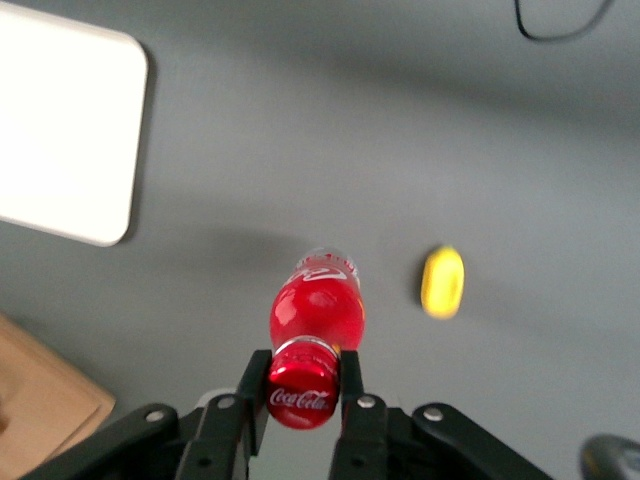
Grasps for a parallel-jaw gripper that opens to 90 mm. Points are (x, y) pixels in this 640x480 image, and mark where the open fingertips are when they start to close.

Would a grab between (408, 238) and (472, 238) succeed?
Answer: No

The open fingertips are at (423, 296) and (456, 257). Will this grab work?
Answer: No

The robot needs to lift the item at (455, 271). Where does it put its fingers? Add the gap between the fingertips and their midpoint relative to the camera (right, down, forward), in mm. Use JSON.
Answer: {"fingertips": [[413, 276], [465, 279]], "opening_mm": 66, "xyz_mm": [149, 48, 498]}

